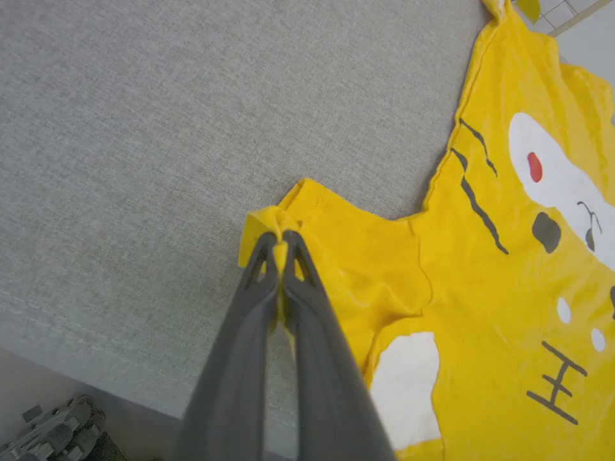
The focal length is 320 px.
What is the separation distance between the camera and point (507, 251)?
0.229 meters

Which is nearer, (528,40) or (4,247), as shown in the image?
(4,247)

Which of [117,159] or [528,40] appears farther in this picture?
[528,40]

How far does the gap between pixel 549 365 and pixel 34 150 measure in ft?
1.111

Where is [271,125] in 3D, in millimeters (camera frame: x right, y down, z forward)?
(-20, -58, 167)

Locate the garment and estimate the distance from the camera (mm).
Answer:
(502, 268), 224 mm

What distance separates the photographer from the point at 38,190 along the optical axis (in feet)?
0.387

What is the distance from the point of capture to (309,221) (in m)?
0.166

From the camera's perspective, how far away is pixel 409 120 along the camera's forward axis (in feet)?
0.691

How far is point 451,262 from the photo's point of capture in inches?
7.97

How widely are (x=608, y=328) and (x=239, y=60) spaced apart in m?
0.358

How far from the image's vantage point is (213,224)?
149mm

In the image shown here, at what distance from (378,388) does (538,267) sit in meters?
0.160

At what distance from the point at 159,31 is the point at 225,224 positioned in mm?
106

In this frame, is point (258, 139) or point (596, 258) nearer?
point (258, 139)

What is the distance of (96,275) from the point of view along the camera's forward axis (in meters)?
0.128

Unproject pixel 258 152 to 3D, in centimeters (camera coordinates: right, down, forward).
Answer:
(-2.6, -4.2, 16.2)

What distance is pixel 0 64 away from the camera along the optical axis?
11.4cm
